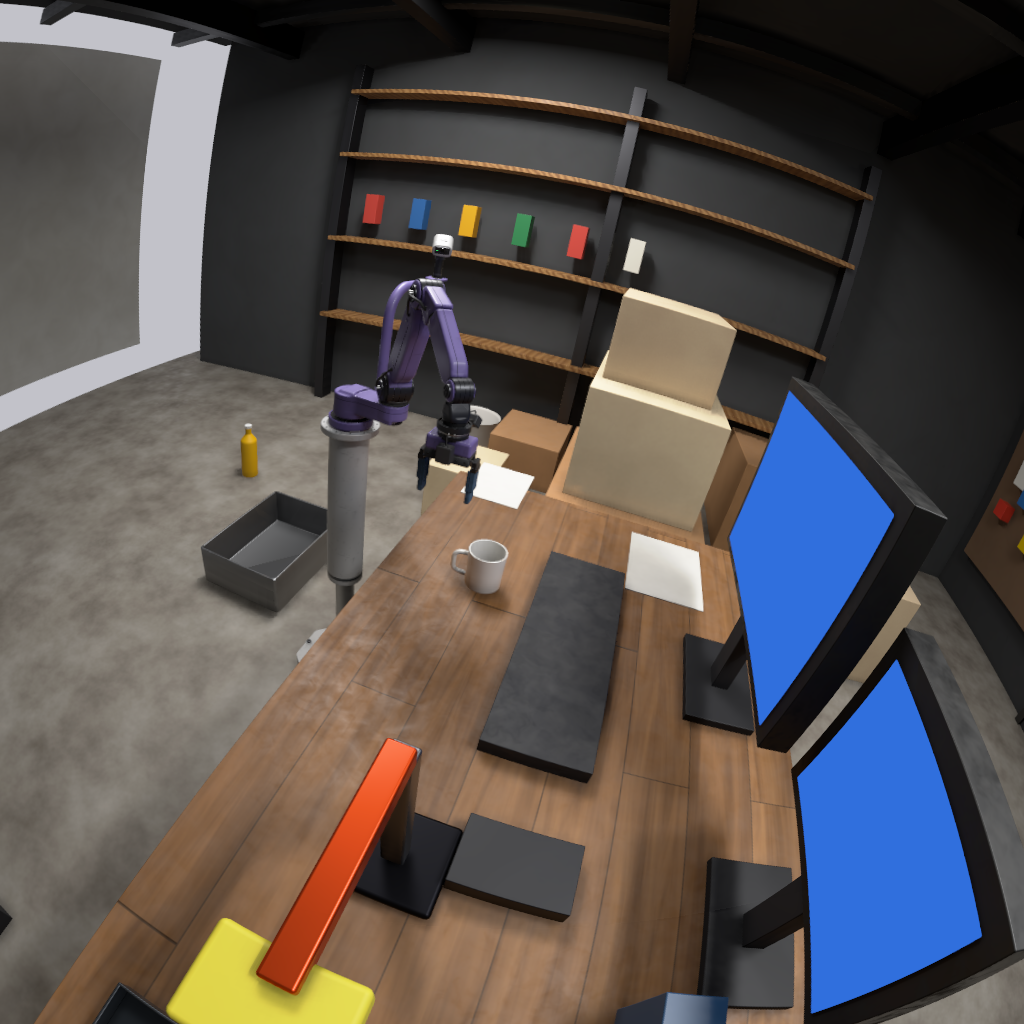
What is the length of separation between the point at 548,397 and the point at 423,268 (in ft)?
4.417

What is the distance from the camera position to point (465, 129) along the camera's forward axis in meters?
3.036

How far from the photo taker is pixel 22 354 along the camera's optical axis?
324.3cm

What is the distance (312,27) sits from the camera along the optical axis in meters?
2.775

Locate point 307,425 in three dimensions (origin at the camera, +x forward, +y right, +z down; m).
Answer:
(3.613, -1.480, -0.626)

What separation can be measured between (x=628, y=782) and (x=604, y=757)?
65 mm

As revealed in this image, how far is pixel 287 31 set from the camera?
263.8 cm

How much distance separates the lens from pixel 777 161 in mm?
2477

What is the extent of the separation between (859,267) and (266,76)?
4.837 meters

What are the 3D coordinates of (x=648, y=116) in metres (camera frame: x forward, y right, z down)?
(2.723, 0.894, -2.591)

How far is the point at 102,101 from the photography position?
2.808 m

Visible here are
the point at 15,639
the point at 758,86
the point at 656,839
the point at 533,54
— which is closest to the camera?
the point at 656,839

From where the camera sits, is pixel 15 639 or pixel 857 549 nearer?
pixel 857 549

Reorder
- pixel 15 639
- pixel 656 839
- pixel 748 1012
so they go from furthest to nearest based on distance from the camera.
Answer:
1. pixel 15 639
2. pixel 656 839
3. pixel 748 1012

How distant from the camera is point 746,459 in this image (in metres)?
2.936

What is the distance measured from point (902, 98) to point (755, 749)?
3.386m

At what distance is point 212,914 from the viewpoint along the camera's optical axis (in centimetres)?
48.7

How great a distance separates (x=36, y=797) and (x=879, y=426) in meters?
4.992

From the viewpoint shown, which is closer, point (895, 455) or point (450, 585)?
point (450, 585)

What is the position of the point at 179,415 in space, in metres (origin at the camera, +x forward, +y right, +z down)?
(3.393, -2.490, -0.723)

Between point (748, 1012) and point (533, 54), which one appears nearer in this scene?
point (748, 1012)

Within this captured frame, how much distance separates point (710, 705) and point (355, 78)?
4270 millimetres

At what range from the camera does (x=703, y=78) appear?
8.174 ft
